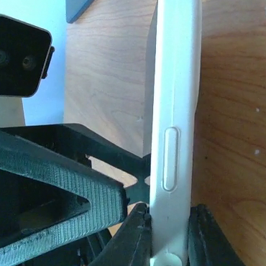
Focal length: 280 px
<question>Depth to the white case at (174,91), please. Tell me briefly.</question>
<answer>77 mm, roughly.</answer>
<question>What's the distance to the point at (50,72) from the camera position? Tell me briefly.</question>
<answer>It's 582 mm away.</answer>
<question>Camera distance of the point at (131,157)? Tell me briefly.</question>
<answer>It's about 164 mm away.</answer>
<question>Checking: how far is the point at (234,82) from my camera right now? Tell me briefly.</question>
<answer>Close to 117 mm.</answer>
